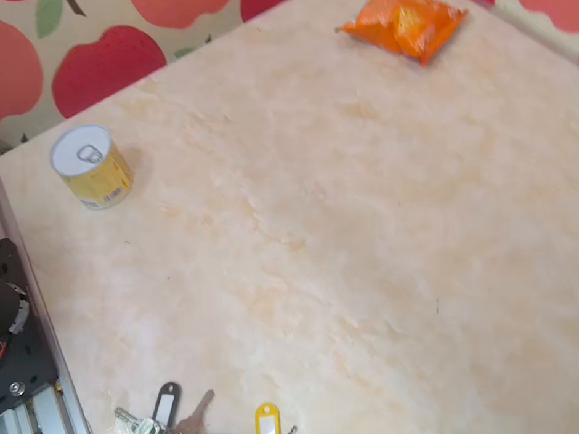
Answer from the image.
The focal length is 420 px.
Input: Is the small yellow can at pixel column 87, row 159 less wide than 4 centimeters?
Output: No.
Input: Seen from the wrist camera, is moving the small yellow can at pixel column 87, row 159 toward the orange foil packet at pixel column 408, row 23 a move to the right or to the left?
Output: Right.
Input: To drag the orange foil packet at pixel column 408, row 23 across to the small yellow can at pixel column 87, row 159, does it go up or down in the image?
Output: Down.
